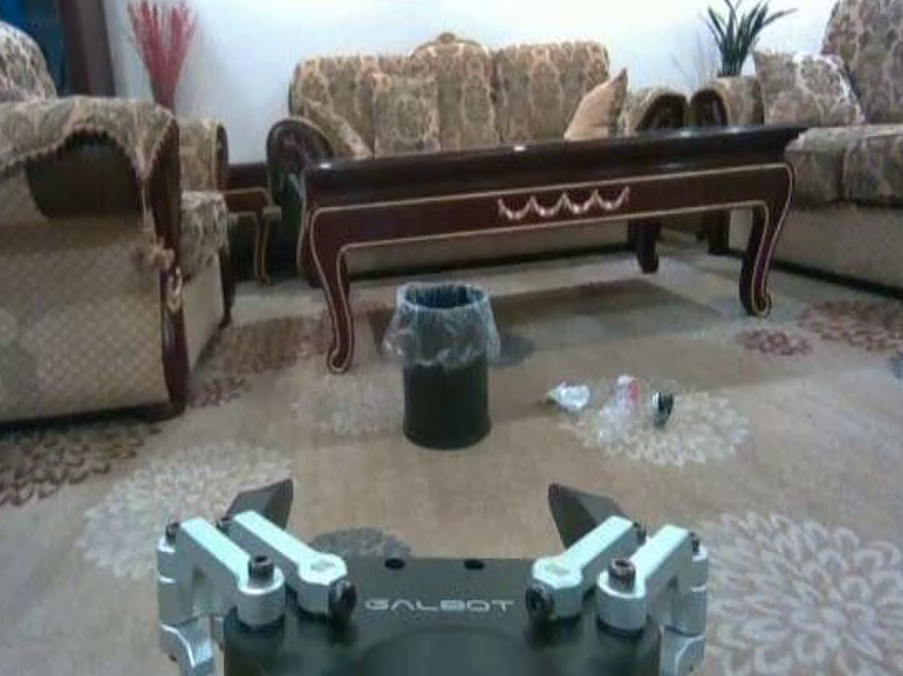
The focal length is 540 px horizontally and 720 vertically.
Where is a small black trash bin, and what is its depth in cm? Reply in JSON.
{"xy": [444, 365], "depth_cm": 121.5}
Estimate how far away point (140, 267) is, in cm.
132.0
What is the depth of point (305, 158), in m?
2.63
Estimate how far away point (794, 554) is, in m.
0.88
